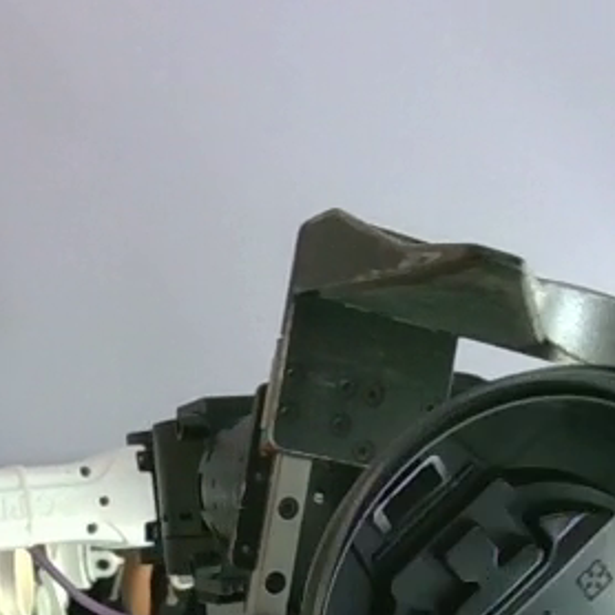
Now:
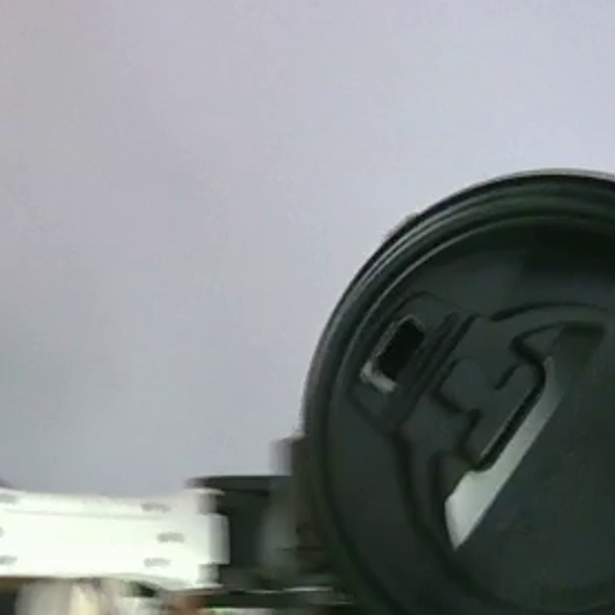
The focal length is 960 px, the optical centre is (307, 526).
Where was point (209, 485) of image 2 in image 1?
[133, 441]
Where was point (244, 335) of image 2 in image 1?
[155, 274]
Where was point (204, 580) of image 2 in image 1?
[140, 539]
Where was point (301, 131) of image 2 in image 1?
[195, 61]
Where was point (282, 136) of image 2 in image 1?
[175, 67]
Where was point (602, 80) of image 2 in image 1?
out of view
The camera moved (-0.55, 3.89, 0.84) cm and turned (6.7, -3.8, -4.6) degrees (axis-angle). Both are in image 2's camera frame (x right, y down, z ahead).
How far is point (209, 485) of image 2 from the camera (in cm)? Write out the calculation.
Match in image 1: (133, 441)
Lens distortion: small
Without the rotation = (133, 441) rotated by (-6.7, 3.8, 4.6) degrees = (201, 543)
Parallax in y = 543 - 485 = 58 px
Pixels from centre = 543 - 526 = 17 px
Depth = (focal length * move down - pixels from centre * move ahead) / parallax = (960 * 3.89 - 17 * 0.84) / 58 = (3734.4 - 14.28) / 58 = 3720.12 / 58 = 64.1 cm
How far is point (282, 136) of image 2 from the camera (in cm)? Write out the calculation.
Match in image 1: (175, 67)
Lens distortion: small
Without the rotation = (175, 67) rotated by (-6.7, 3.8, 4.6) degrees = (275, 194)
Parallax in y = 194 - 136 = 58 px
Pixels from centre = 194 - 526 = -332 px
Depth = (focal length * move down - pixels from centre * move ahead) / parallax = (960 * 3.89 - (-332) * 0.84) / 58 = (3734.4 - (-278.88)) / 58 = 4013.28 / 58 = 69.2 cm
